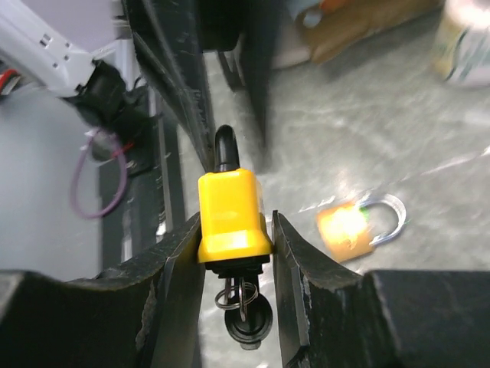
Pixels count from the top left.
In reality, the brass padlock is 2.6 in wide.
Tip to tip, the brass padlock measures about 4.3 in.
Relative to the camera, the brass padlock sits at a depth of 14.5 in.
